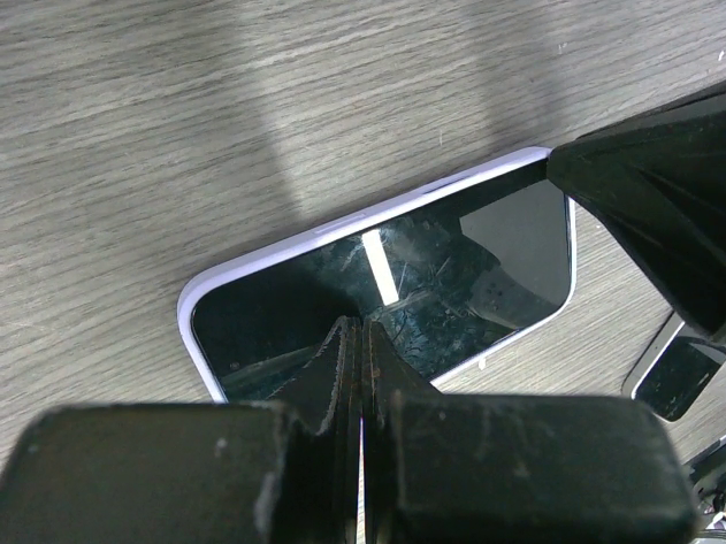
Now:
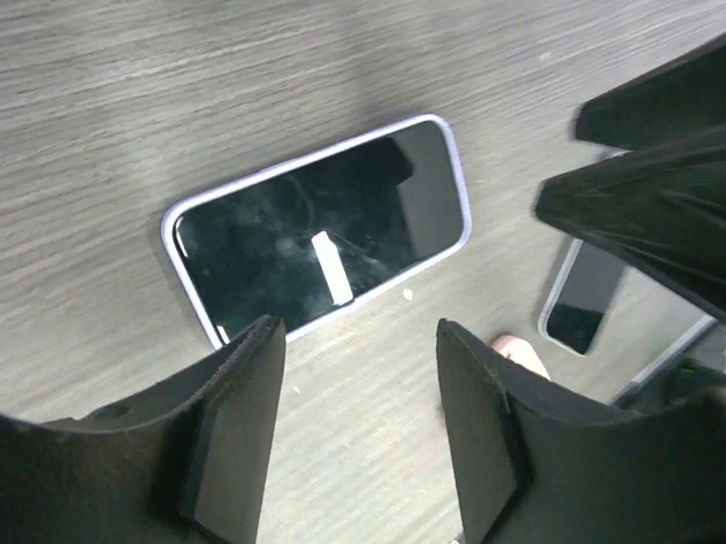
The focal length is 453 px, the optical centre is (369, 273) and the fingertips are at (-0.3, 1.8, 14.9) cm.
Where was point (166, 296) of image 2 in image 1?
[182, 382]
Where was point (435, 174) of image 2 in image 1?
[546, 225]
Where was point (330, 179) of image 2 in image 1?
[408, 238]
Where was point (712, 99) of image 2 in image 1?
out of view
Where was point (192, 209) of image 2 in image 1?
[218, 290]
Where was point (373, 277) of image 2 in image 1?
[446, 359]
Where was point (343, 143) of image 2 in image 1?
[432, 190]
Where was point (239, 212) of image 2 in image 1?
[283, 288]
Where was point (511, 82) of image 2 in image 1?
[667, 93]
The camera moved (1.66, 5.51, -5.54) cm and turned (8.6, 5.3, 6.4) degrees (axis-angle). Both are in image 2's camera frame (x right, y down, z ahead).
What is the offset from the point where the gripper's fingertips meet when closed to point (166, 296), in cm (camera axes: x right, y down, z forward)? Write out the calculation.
Same point in image 1: (182, 382)
Lens distortion: small
Corrected for the turn = (182, 382) rotated by (-8.6, -5.3, -6.4) degrees = (138, 489)
Parallax in y = 489 - 296 = 193 px
Pixels from centre = 489 - 273 = 216 px
Depth = (focal length × move down - pixels from centre × move ahead) / parallax = (453 × 5.51 - 216 × (-5.54)) / 193 = (2496.03 - (-1196.64)) / 193 = 3692.67 / 193 = 19.1 cm
Right of the camera = (x - centre x) × depth / focal length = (166 - 369) × 19.1 / 453 = -8.6 cm
Down from the camera = (y - centre y) × depth / focal length = (296 - 273) × 19.1 / 453 = 1.0 cm
From the fingertips = (right, down, depth) - fingertips = (-8.6, 1.0, 19.1) - (-0.3, 1.8, 14.9) = (-8.3, -0.8, 4.2) cm
Between the fingers? no
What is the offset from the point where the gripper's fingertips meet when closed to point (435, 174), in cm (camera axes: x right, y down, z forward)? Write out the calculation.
Same point in image 1: (546, 225)
Lens distortion: small
Corrected for the turn = (546, 225) rotated by (-8.6, -5.3, -6.4) degrees = (496, 277)
Parallax in y = 277 - 174 = 103 px
Pixels from centre = 277 - 273 = 4 px
Depth = (focal length × move down - pixels from centre × move ahead) / parallax = (453 × 5.51 - 4 × (-5.54)) / 103 = (2496.03 - (-22.16)) / 103 = 2518.19 / 103 = 24.4 cm
Right of the camera = (x - centre x) × depth / focal length = (435 - 369) × 24.4 / 453 = 3.6 cm
Down from the camera = (y - centre y) × depth / focal length = (174 - 273) × 24.4 / 453 = -5.3 cm
From the fingertips = (right, down, depth) - fingertips = (3.6, -5.3, 24.4) - (-0.3, 1.8, 14.9) = (3.9, -7.1, 9.5) cm
Between the fingers? no
